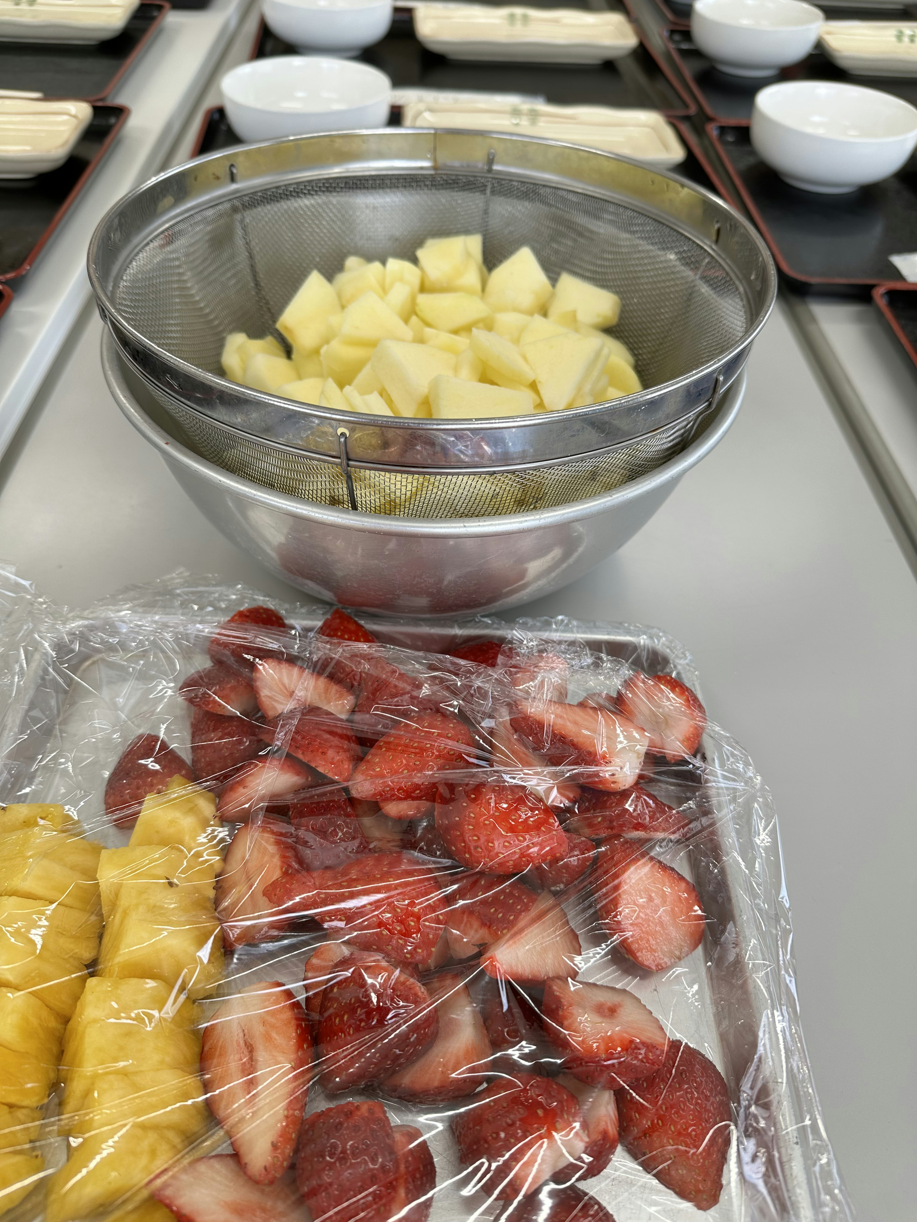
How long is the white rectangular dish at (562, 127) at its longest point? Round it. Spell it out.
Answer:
seventeen centimetres
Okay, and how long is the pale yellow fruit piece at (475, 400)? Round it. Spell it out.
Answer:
four centimetres
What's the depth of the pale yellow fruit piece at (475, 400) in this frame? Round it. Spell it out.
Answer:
forty-two centimetres
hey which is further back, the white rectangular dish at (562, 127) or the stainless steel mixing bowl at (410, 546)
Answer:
the white rectangular dish
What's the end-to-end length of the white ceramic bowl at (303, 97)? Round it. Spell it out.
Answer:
ten centimetres
